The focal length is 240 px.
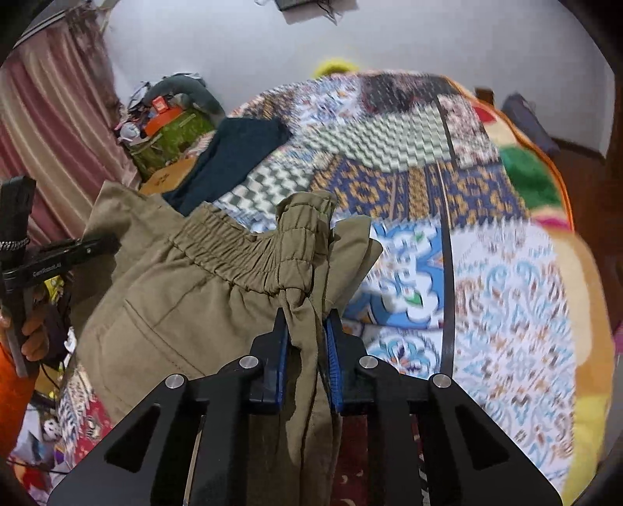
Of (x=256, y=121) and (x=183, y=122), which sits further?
(x=183, y=122)

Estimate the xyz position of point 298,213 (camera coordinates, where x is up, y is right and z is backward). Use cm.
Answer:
(2.8, -0.4, -14.9)

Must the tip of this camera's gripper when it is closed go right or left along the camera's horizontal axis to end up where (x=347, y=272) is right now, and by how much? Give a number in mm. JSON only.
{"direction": "right", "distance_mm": 25}

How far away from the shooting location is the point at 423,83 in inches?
15.87

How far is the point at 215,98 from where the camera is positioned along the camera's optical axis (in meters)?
1.416

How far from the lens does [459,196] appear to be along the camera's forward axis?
239 millimetres

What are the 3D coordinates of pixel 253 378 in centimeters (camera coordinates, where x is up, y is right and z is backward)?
(-4.0, -1.7, -7.1)

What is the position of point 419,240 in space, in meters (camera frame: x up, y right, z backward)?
(0.018, 0.120, -0.232)

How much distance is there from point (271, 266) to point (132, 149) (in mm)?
1998

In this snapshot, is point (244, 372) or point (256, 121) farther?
point (256, 121)

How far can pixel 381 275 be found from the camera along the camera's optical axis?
220mm

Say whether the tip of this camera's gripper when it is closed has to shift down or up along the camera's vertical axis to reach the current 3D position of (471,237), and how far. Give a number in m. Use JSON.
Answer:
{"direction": "up", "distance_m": 0.056}

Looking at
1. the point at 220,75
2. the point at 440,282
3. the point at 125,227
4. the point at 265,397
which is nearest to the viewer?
the point at 265,397

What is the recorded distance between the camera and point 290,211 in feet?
0.495

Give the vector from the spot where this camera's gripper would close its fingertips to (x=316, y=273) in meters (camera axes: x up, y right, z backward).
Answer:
(0.027, 0.006, -0.014)

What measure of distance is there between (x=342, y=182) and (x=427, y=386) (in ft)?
0.959

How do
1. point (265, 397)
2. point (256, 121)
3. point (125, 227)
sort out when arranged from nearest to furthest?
point (265, 397) → point (125, 227) → point (256, 121)

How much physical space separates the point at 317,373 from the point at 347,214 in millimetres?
216

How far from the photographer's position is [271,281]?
0.511 ft

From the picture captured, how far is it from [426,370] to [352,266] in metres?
0.092

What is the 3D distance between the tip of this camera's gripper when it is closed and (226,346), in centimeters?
5.6

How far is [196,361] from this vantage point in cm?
13.7

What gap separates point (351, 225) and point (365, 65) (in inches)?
56.64

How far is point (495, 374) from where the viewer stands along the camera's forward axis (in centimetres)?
10.7

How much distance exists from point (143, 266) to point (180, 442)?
19.7cm

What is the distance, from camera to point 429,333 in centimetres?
16.1

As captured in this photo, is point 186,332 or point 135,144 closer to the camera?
point 186,332
